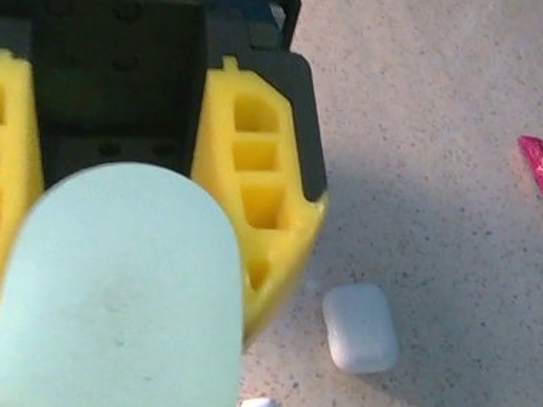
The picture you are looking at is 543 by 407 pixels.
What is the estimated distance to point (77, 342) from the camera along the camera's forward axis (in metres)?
0.085

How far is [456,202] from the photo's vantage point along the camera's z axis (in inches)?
18.11

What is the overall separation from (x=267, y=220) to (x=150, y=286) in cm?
3.8

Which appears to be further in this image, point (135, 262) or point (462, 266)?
point (462, 266)

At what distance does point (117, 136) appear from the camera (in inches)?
6.53

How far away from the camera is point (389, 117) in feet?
1.659

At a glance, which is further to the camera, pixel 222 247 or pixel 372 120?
pixel 372 120

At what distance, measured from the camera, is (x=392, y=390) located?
0.365m

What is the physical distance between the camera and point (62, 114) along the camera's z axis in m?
0.156

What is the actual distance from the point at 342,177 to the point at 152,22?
1.093 ft

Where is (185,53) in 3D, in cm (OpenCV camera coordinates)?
(-2.3, -4.0, 14.8)

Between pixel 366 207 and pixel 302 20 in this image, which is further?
pixel 302 20

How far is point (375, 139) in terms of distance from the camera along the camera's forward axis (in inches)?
19.24

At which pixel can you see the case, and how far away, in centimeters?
(112,357), 8.5 centimeters

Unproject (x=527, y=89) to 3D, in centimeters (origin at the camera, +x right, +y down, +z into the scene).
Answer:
(25.3, -11.3, 55.1)

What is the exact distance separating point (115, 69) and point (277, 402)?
0.264m

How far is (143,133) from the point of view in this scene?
0.167 m
